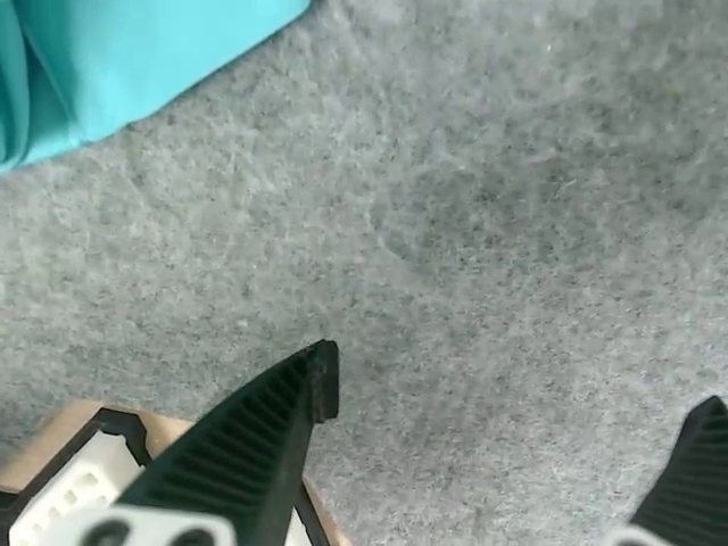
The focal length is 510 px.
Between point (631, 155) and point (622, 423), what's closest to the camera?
point (631, 155)
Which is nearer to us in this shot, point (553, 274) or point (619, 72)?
point (619, 72)
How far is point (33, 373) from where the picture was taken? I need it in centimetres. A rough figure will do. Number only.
17
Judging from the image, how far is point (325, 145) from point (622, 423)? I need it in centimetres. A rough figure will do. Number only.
14
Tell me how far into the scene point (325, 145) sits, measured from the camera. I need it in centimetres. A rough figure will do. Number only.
14
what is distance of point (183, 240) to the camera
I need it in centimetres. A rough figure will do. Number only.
16
